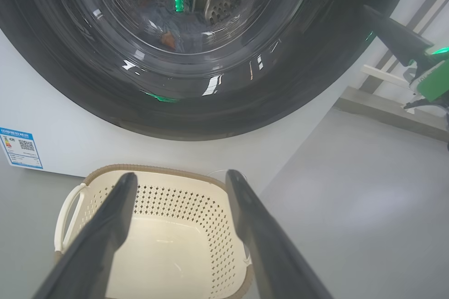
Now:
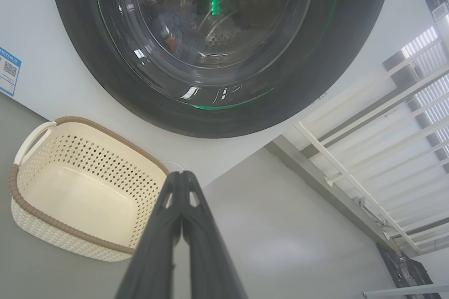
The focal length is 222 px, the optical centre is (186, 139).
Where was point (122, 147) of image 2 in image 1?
[164, 176]
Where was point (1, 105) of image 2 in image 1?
[36, 181]
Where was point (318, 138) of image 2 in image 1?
[376, 66]
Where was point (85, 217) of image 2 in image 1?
[157, 264]
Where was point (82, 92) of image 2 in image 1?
[100, 137]
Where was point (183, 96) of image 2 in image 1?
[205, 92]
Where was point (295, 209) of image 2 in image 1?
[382, 157]
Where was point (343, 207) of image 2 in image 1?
[437, 130]
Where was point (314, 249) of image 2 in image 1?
[426, 194]
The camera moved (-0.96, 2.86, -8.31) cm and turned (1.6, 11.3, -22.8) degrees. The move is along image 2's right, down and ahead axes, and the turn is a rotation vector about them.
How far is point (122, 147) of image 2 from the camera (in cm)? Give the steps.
Same point in image 1: (164, 176)
Lens distortion: small
With the camera's turn undone = (164, 176) rotated by (-1.6, -11.3, 22.8) degrees = (104, 163)
Disparity in x = 104 - 122 = -18 px
Pixels from centre = 104 - 186 = -82 px
Depth = (focal length × move right - pixels from centre × move ahead) / disparity = (222 × (-0.96) - (-82) × (-8.31)) / (-18) = (-213.12 - 681.42) / (-18) = -894.54 / (-18) = 49.7 cm
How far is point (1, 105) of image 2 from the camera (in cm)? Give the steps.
Same point in image 1: (36, 181)
Lens distortion: too large to triangulate
Estimated depth ≈ 49.8 cm
